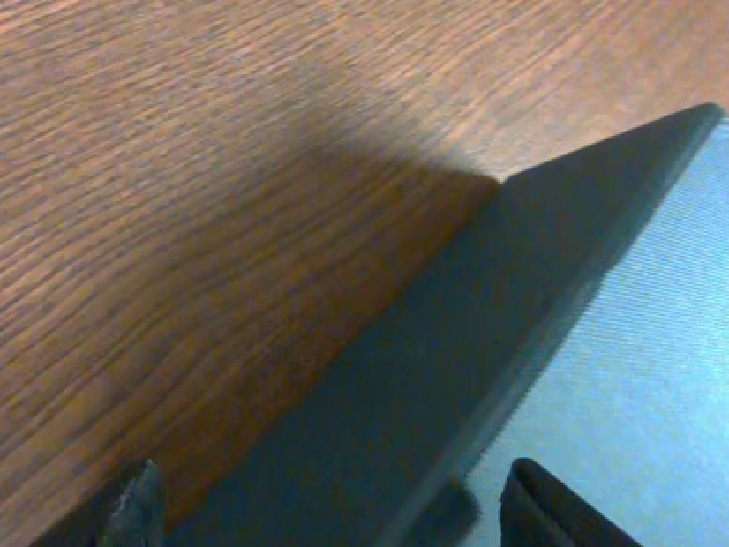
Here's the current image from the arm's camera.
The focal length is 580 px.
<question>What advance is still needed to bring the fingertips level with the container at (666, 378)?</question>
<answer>41 mm.</answer>
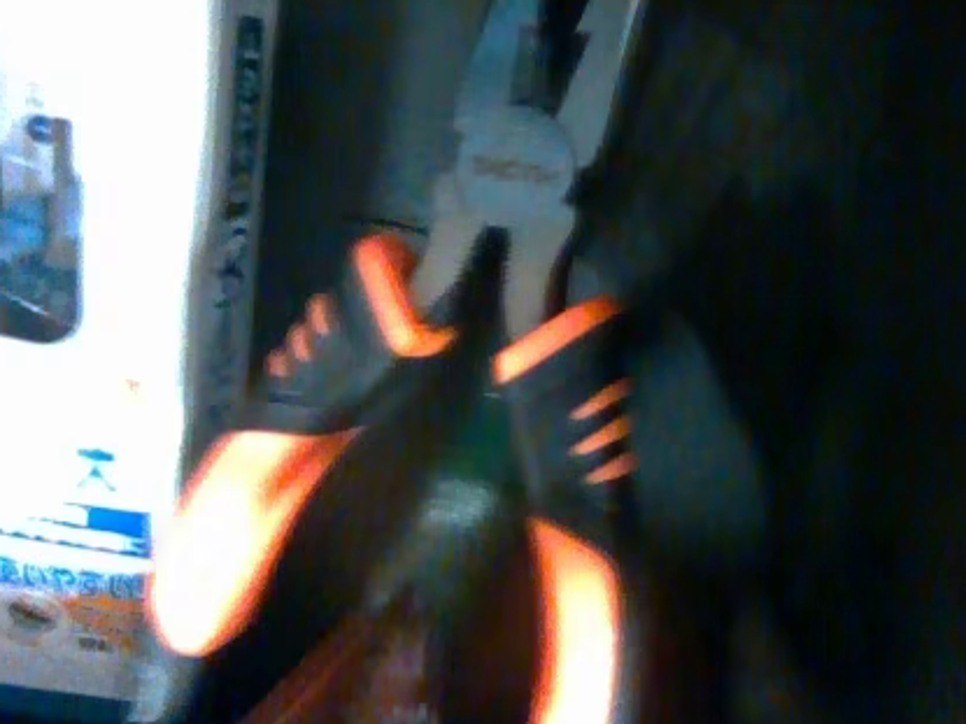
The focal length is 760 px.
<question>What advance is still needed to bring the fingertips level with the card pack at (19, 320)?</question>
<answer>25 mm.</answer>
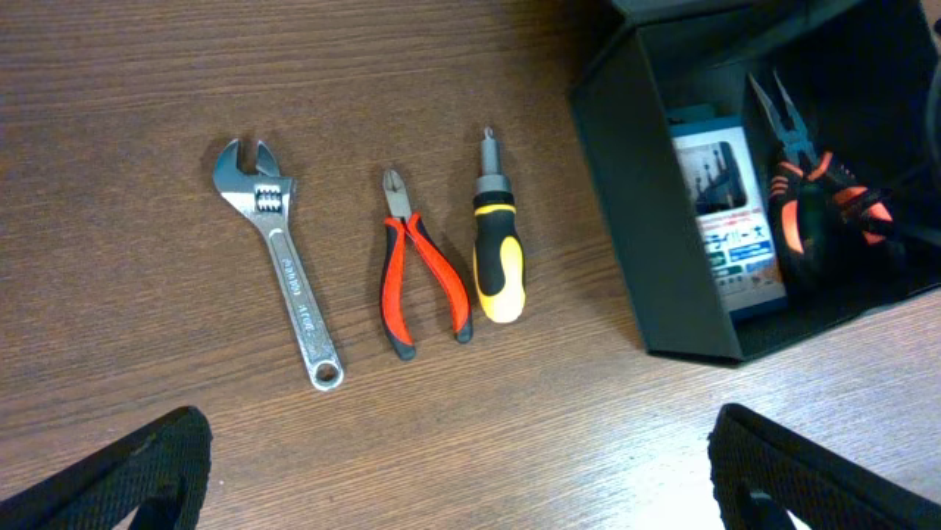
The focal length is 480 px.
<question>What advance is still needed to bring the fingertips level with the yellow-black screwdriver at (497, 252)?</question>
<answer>176 mm.</answer>
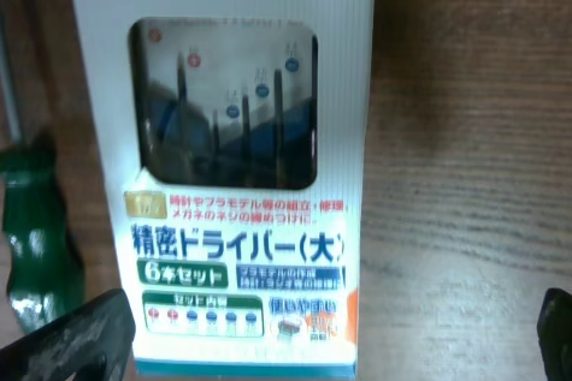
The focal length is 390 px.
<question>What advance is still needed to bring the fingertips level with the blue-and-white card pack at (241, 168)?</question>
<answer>28 mm.</answer>
